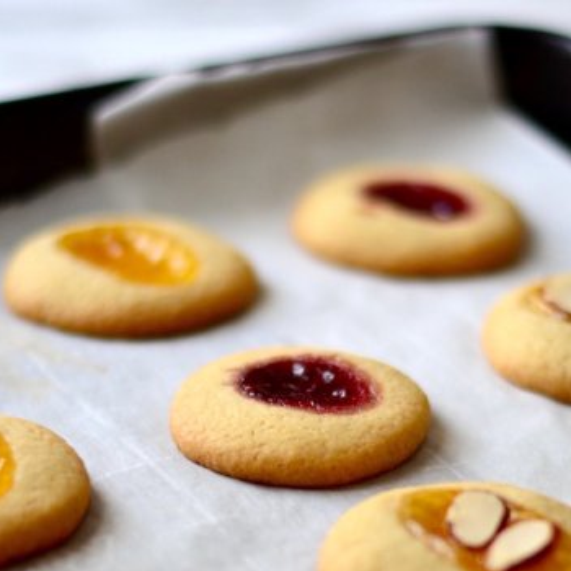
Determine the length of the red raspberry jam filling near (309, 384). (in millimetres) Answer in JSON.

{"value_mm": 29}

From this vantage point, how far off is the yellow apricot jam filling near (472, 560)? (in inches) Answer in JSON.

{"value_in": 16.9}

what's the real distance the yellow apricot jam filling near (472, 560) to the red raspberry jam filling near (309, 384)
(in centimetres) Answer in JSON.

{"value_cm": 7.7}

